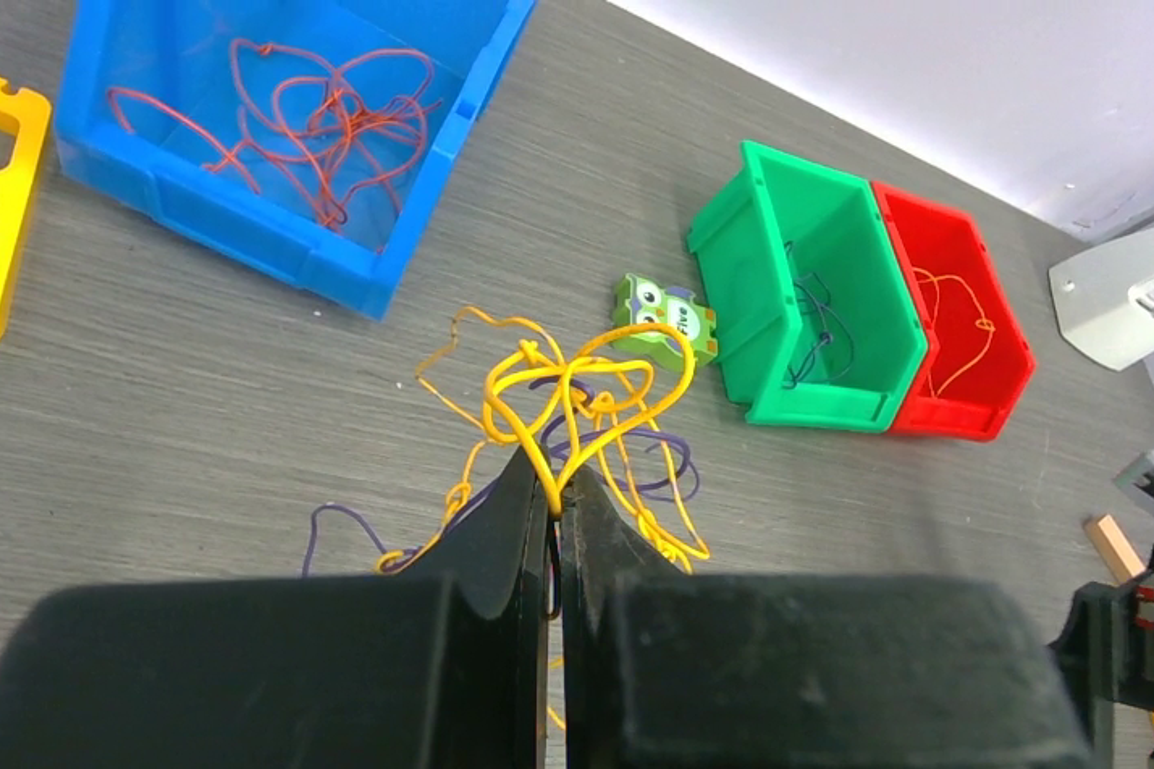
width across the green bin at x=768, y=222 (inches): 5.2
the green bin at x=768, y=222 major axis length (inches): 7.6
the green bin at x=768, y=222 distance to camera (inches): 17.0
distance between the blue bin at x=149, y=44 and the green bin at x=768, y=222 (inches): 13.3
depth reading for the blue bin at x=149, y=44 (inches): 11.9
